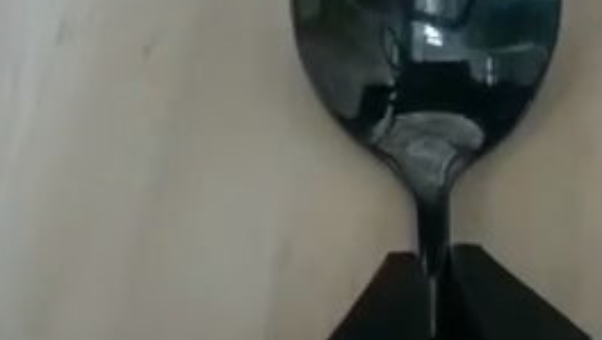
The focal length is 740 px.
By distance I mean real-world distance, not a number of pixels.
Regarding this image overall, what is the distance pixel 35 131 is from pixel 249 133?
1.27 inches

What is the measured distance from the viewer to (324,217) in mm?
107

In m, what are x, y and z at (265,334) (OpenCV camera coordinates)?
(-0.005, 0.022, 0.102)

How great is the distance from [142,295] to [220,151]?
0.023m

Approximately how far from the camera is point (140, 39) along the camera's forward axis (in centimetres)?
11.8

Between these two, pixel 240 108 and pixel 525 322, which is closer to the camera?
pixel 525 322

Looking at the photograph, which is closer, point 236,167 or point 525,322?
point 525,322

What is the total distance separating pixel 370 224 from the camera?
0.106m

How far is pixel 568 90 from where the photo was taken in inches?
4.39

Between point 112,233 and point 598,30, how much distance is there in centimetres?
8.1

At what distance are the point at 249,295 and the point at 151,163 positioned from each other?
2.5 cm

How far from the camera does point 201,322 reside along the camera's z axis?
0.338 feet

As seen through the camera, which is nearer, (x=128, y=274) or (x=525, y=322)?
(x=525, y=322)

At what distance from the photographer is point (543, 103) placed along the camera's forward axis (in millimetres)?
111

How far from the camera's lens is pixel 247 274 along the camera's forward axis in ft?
0.344

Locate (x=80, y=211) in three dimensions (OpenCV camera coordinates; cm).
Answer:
(-3.2, 0.6, 10.9)

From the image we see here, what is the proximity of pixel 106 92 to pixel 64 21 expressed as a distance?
0.015 metres

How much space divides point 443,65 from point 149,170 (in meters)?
0.046

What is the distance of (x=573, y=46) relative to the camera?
4.48 inches

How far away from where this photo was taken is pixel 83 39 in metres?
0.119

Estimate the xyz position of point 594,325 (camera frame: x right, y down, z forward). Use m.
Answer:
(0.041, 0.021, 0.100)
